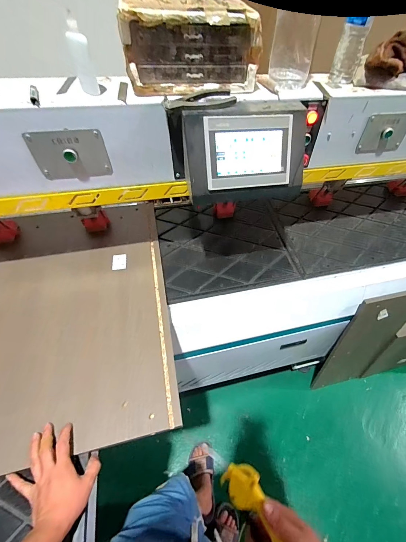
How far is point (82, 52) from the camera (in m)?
0.515
